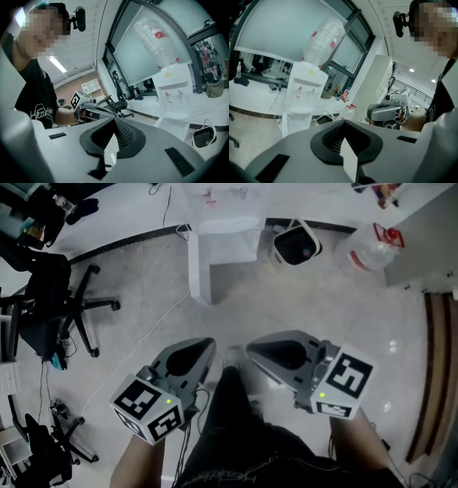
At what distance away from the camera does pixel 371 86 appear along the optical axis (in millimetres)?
1326

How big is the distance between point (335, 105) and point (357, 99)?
1.969ft

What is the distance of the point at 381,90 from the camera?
4.778 feet

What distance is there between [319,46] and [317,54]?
67 millimetres

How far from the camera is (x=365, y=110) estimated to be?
1342 millimetres

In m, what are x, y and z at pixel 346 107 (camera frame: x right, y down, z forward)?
(0.059, 0.310, 1.095)

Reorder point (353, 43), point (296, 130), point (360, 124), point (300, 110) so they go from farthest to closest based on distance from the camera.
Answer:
point (353, 43) → point (296, 130) → point (300, 110) → point (360, 124)

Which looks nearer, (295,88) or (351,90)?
(295,88)

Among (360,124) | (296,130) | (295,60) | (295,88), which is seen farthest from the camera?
(295,60)

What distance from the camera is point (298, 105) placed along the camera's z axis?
479 millimetres

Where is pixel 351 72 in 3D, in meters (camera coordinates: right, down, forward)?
(0.209, -0.509, 1.518)

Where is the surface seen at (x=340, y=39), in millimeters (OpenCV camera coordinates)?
(-30, -489, 439)

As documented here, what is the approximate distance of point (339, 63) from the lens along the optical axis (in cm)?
121.3

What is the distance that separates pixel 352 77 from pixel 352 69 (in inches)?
8.65

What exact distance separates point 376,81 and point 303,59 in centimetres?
140.7

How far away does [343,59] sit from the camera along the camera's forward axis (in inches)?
48.58

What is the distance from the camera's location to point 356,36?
40.11 inches

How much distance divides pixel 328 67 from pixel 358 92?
984 millimetres

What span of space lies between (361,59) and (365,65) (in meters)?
0.230

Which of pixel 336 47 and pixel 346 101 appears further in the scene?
pixel 346 101

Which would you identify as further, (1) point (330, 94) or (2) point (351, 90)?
(2) point (351, 90)

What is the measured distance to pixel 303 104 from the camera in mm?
510

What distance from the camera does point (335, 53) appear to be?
3.454ft
